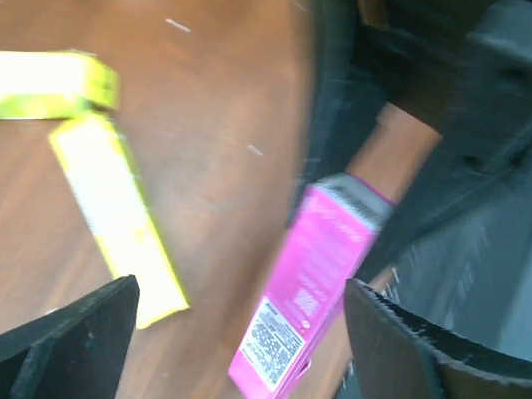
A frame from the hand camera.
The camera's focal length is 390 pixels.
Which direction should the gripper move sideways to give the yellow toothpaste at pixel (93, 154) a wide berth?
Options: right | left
right
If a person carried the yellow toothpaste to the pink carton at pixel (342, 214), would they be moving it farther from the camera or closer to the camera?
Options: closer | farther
closer
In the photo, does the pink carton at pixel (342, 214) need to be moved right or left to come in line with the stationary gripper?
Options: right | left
left
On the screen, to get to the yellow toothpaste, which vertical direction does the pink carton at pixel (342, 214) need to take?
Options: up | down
up
